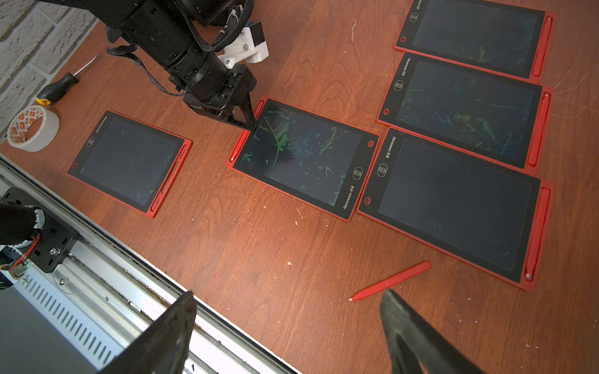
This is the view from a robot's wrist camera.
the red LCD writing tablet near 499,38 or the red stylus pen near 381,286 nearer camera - the red stylus pen
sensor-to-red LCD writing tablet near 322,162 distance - 33 cm
